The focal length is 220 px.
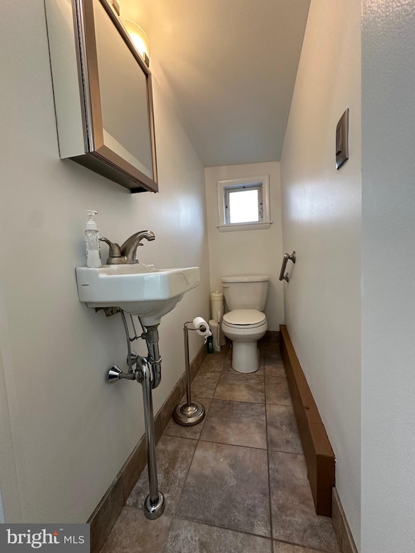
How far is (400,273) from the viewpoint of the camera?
33 centimetres

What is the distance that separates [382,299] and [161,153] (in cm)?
134

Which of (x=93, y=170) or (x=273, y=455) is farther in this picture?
(x=273, y=455)

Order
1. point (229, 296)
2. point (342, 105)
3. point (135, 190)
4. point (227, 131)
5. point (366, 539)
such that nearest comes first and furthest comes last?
point (366, 539)
point (342, 105)
point (135, 190)
point (227, 131)
point (229, 296)

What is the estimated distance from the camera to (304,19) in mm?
967

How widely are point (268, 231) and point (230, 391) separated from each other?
158 cm

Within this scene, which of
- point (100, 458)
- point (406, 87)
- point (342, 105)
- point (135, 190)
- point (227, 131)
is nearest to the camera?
point (406, 87)

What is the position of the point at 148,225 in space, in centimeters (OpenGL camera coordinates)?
(-31, 26, -115)

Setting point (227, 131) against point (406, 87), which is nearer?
point (406, 87)

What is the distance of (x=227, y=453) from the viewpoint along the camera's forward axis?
1.06 meters

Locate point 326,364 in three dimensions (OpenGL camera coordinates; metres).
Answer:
(0.46, -0.34, -0.85)

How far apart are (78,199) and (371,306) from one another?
846 mm

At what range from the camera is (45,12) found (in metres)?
0.61

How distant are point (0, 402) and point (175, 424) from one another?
3.34ft

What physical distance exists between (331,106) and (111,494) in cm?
154

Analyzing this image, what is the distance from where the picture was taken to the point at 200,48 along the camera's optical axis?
1081 mm

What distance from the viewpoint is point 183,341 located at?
1550 mm

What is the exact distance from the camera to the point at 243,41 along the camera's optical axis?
1.05m

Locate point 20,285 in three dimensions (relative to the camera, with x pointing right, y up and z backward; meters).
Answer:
(-0.44, -0.02, -0.52)

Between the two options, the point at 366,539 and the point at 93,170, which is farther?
the point at 93,170

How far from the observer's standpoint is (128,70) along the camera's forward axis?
0.88m

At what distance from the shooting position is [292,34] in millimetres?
1028

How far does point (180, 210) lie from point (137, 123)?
0.69 m
